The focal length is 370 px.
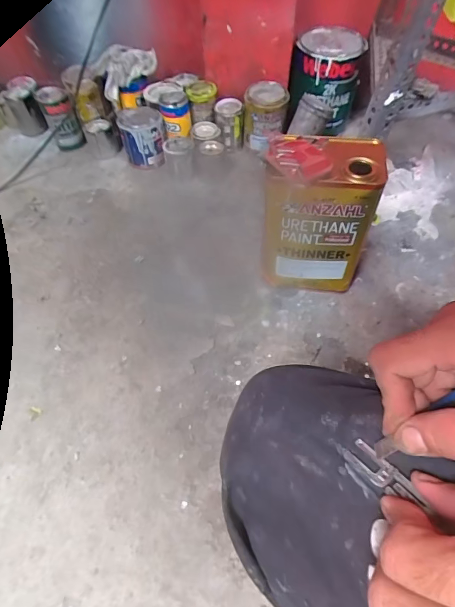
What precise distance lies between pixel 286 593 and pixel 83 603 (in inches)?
13.76

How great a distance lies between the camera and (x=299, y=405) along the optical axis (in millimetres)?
251

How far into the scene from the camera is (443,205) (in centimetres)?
82.9

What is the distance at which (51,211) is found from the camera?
866 millimetres

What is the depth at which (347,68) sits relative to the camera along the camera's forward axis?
0.852 m

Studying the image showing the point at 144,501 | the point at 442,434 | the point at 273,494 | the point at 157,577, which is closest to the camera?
the point at 442,434

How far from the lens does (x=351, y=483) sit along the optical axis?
0.219 metres

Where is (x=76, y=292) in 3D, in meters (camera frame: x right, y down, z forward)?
(-0.294, -0.022, 0.725)

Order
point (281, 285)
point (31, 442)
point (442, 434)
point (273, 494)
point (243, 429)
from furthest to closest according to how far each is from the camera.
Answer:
point (281, 285) > point (31, 442) > point (243, 429) > point (273, 494) > point (442, 434)

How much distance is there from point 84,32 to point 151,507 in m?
1.186

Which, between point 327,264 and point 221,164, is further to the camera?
point 221,164

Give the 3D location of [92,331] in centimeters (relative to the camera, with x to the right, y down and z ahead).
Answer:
(-24.1, 5.0, 66.5)

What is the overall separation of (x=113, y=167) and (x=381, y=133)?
638mm

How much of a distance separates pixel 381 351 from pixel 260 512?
0.127 meters

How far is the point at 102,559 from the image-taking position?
46.9 centimetres

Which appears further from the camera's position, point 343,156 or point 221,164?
point 221,164

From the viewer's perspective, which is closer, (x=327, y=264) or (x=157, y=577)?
(x=157, y=577)

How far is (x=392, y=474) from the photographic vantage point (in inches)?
8.44

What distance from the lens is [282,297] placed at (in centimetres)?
70.4

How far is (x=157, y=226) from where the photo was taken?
2.845ft

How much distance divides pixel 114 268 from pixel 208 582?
548 millimetres

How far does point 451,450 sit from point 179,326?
529 millimetres

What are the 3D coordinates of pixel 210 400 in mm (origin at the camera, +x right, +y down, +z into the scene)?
(-27, 151, 583)
